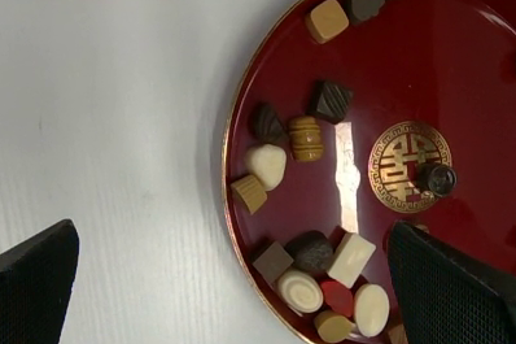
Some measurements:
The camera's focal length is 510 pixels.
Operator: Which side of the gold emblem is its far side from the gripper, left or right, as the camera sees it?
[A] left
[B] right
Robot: B
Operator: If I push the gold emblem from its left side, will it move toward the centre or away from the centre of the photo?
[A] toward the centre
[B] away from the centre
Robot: B
